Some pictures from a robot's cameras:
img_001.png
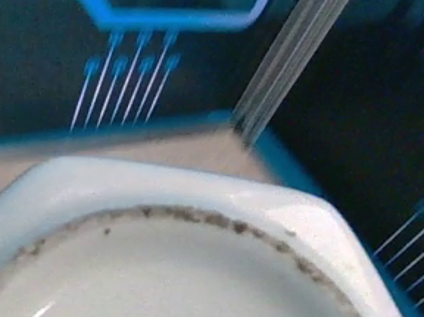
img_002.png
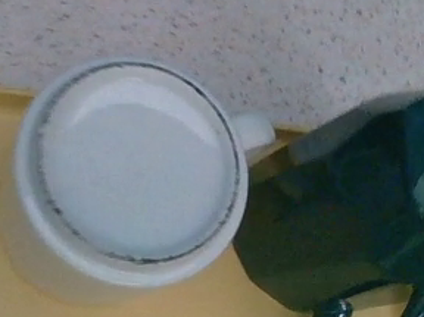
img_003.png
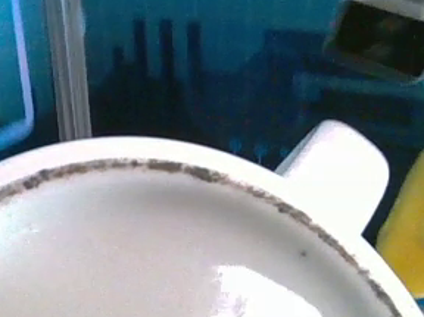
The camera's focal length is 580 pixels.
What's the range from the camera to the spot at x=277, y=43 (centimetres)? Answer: 73.5 cm.
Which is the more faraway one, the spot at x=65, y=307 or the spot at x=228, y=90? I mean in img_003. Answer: The spot at x=228, y=90.
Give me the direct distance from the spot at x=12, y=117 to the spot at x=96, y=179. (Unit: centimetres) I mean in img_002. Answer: 9.7 cm.
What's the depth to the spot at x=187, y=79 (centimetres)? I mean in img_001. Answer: 73.4 cm.
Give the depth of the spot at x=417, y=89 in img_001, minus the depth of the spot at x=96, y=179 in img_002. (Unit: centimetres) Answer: 49.8 cm.
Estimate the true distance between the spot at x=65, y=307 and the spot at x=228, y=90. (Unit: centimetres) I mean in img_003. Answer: 72.4 cm.
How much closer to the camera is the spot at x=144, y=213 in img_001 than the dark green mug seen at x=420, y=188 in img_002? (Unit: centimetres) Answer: 13.7 cm.
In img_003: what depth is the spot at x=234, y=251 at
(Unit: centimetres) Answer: 8.4 cm.
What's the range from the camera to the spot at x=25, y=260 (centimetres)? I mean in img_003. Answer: 7.6 cm.
